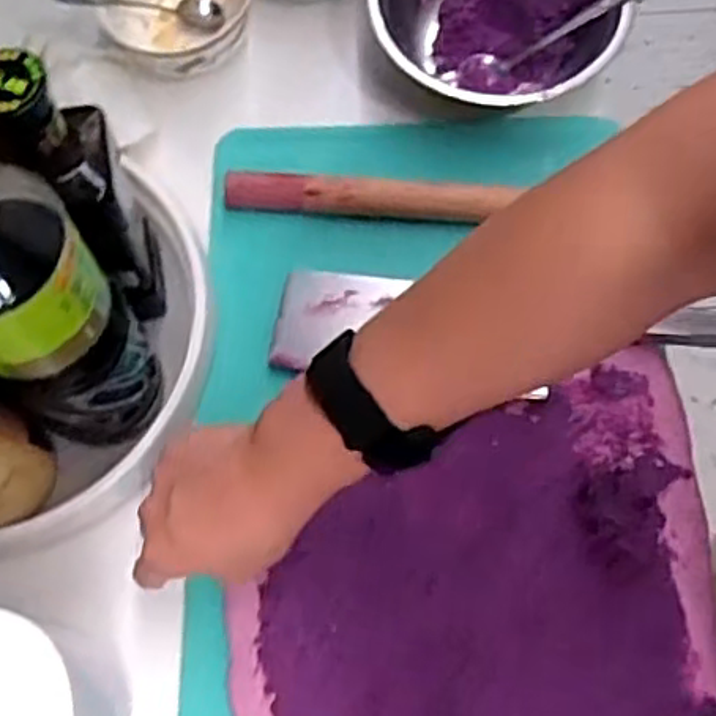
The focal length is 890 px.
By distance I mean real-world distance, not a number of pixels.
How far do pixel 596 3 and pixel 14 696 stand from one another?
0.577 m

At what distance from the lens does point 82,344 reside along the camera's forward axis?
17.13 inches

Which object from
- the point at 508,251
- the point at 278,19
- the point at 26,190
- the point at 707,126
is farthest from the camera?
the point at 278,19

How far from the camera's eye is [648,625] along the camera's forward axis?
0.516 m

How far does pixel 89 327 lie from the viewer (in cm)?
43.4

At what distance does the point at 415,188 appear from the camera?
62.3 cm

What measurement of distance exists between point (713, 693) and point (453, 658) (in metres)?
0.149

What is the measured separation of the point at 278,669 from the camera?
20.33 inches

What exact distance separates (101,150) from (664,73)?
1.544m

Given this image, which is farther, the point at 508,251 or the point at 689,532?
the point at 689,532

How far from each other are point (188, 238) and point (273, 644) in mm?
273

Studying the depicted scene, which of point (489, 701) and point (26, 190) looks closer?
point (26, 190)

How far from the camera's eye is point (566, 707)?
500mm

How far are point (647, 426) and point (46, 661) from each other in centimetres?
37.8

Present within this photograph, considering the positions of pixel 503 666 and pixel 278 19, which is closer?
pixel 503 666

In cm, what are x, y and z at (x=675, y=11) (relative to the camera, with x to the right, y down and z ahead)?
(65.9, -71.9, 184.8)

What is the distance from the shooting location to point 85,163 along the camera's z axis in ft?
1.550

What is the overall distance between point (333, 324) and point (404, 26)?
0.295 m

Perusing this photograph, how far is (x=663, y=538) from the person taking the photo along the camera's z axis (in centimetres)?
54.4

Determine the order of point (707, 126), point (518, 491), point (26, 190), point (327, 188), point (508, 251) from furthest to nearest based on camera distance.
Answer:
point (327, 188) → point (518, 491) → point (26, 190) → point (508, 251) → point (707, 126)

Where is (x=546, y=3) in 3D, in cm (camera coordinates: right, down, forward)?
(14.6, -27.4, 68.7)

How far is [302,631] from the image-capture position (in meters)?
0.514

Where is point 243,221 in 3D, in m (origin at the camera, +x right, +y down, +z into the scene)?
(-0.082, -0.099, 0.641)
